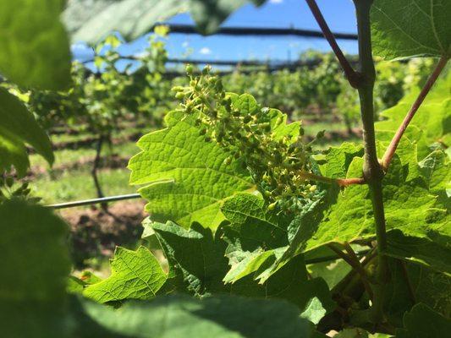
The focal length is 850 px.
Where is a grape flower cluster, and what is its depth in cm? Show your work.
Location: (252, 139)
Edge pixels: (188, 75), (316, 198)
Apparent size = sqrt((316 - 188)**2 + (198 - 75)**2) = 178 px
Actual size ~ 12.0 cm
Distance = focal length * actual size / apparent size = 850 * 12.0 / 178 = 57.3 cm
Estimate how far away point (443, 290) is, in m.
0.636
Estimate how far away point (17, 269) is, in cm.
38.3
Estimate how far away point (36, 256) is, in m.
0.384
